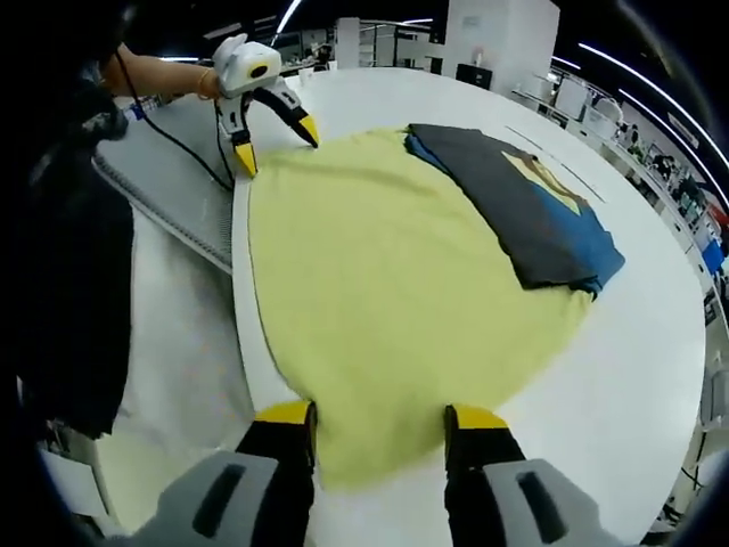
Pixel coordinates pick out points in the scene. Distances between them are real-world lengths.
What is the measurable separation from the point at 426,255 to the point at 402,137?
229mm

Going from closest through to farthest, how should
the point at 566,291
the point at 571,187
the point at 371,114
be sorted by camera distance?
the point at 566,291 → the point at 571,187 → the point at 371,114

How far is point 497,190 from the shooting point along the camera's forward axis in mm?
225

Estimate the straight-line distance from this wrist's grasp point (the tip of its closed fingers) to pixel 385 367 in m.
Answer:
0.015

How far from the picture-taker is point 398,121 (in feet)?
1.117

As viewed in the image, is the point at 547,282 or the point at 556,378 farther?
the point at 547,282

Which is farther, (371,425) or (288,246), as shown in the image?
(288,246)

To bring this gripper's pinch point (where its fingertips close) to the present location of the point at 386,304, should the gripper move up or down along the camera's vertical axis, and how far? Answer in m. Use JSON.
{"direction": "up", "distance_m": 0.048}

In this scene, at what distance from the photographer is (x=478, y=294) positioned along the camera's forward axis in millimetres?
156

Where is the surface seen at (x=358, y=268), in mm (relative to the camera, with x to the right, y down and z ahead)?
(-12, -17, 165)

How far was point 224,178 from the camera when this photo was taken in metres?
0.259

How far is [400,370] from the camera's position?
12.8cm

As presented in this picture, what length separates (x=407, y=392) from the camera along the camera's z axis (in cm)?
12.2

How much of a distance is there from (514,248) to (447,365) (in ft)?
0.400

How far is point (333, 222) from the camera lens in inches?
7.45

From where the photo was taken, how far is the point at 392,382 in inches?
4.91

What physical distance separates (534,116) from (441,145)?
0.807m

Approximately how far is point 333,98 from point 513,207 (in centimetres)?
53.2

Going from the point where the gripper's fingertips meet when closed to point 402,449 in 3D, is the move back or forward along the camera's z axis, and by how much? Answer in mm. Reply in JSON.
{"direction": "back", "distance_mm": 22}

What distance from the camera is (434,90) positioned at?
0.584 m

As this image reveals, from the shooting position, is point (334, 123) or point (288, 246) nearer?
point (288, 246)

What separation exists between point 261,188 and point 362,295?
0.592ft

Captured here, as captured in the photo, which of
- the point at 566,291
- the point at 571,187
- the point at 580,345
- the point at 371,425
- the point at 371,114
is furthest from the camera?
the point at 371,114

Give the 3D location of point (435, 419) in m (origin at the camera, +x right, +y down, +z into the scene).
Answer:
(0.032, 0.068, 0.114)

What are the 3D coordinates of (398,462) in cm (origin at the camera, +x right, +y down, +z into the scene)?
(1.1, 8.7, 10.2)

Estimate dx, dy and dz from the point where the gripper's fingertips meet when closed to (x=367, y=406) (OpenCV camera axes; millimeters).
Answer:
(-16, 4, -10)

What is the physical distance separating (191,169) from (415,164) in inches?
10.65
